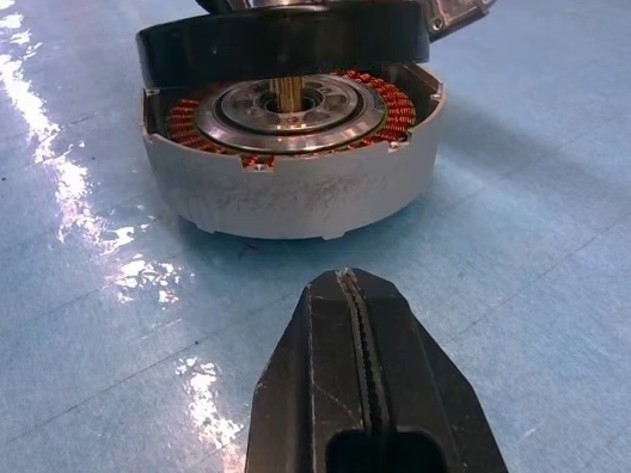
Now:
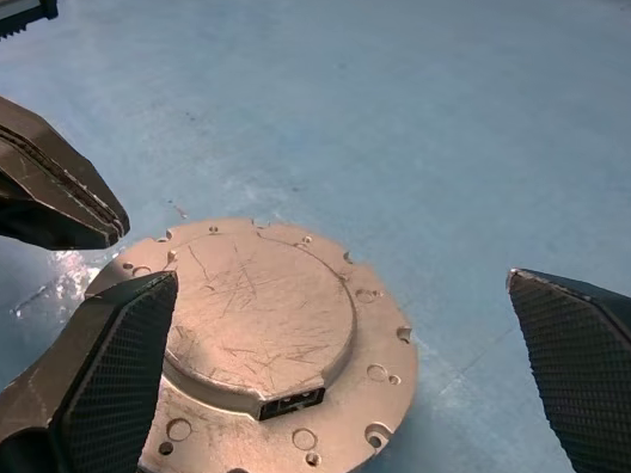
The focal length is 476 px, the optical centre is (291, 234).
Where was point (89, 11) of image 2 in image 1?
out of view
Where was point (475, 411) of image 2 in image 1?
[519, 205]
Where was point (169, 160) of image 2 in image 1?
hidden
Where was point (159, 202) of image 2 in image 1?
hidden
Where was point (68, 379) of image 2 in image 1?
on the gripper
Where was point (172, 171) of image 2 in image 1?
hidden
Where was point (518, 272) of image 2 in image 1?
on the gripper
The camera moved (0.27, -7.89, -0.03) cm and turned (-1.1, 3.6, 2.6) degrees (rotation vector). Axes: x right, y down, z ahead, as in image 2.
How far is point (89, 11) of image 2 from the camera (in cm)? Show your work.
In image 1: out of view, so can't triangulate
Estimated depth ≈ 45.1 cm
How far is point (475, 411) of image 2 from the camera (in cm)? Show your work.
In image 1: (519, 205)
Lens distortion: small
Without the rotation = (519, 205) rotated by (1.1, -3.6, -2.6) degrees = (482, 187)
Disparity in y = 187 - 411 = -224 px
Pixels from centre = 187 - 234 = -47 px
Depth = (focal length * move down - pixels from centre * move ahead) / disparity = (476 * (-7.89) - (-47) * (-0.03)) / (-224) = (-3755.64 - 1.41) / (-224) = -3757.05 / (-224) = 16.8 cm
